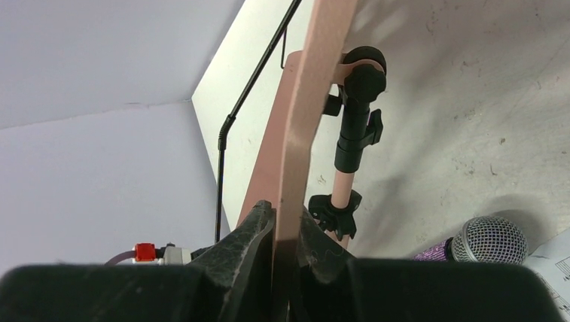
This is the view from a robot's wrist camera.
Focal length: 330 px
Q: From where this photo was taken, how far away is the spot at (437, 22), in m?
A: Approx. 0.300 meters
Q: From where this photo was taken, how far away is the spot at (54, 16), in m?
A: Approx. 0.488 meters
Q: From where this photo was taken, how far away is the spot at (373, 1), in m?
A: Approx. 0.355 meters
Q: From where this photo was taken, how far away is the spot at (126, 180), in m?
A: Approx. 0.886 meters
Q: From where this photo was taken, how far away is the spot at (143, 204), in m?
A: Approx. 0.892 meters
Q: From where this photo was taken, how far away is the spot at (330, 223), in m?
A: Approx. 0.356 meters
